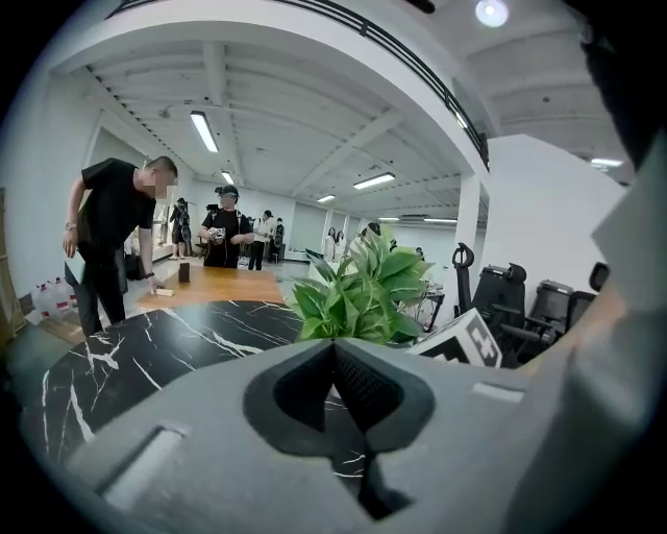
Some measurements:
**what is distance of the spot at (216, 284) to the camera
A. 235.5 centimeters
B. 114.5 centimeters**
B.

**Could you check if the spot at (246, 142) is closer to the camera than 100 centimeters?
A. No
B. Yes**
A.

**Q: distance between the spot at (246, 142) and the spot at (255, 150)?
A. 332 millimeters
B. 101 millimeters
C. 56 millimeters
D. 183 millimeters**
A.

